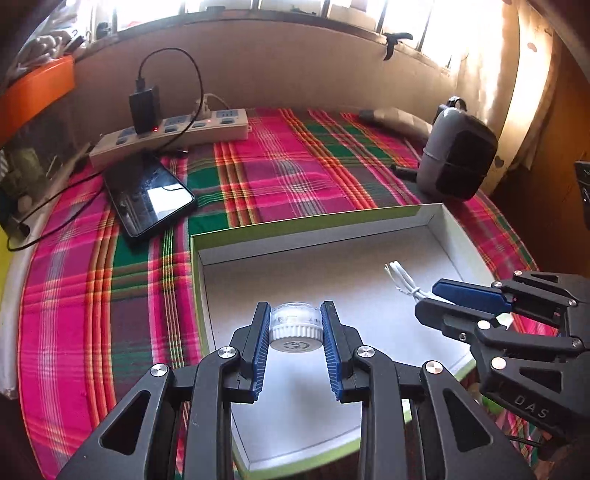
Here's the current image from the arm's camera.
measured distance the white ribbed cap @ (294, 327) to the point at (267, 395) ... 0.057 m
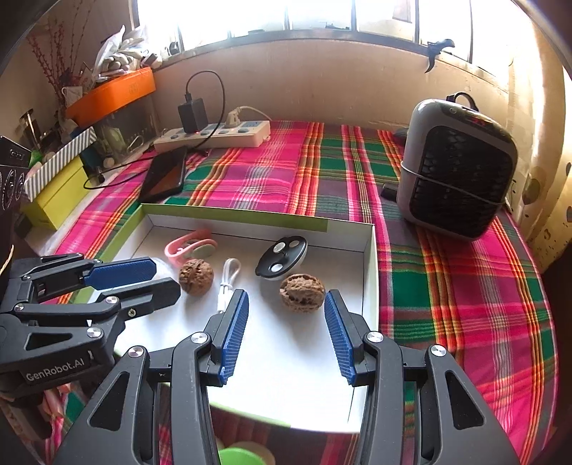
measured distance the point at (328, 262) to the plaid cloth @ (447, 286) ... 0.115 m
